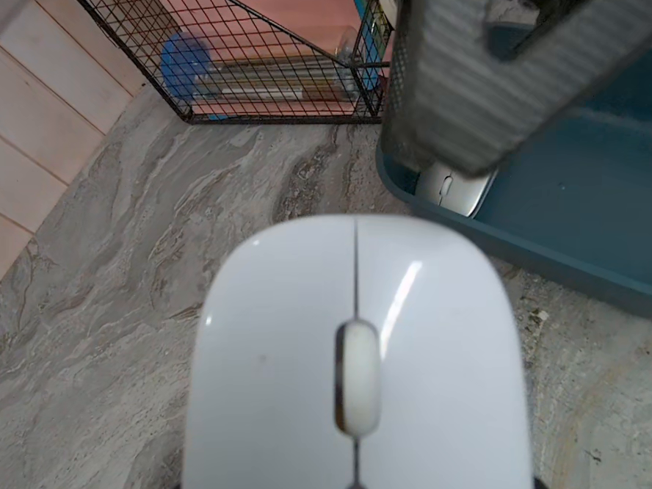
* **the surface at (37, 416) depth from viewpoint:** 47cm
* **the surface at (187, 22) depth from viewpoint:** 53cm
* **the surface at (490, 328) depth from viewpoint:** 8cm
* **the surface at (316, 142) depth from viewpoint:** 49cm
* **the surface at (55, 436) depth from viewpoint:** 45cm
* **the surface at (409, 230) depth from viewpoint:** 8cm
